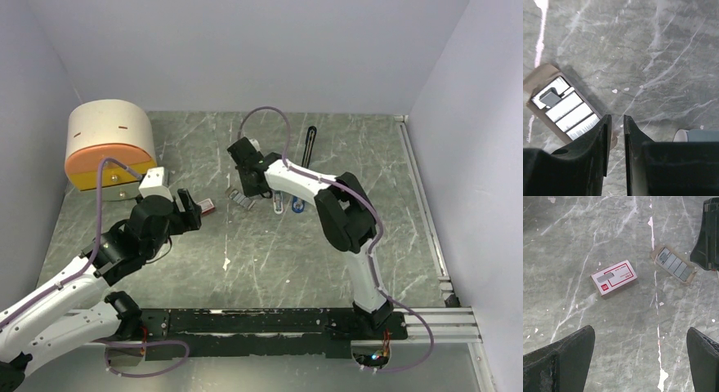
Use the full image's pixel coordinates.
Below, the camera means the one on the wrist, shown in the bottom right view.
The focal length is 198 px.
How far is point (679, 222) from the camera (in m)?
0.41
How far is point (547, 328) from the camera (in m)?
0.29
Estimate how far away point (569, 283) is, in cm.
31.7
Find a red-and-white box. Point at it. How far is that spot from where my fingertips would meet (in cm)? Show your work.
Where the fingertips would meet: at (639, 330), depth ≈ 14.9 cm
Red-and-white box: at (614, 277), depth ≈ 32.6 cm
Forward = object depth - fingertip depth = 32.6 - 14.9 = 17.7 cm
Right of the fingertips ≈ -4.9 cm
Down from the fingertips ≈ -6.6 cm
Distance = √(forward² + right² + down²) = √(17.7² + (-4.9)² + (-6.6)²) = 19.5 cm
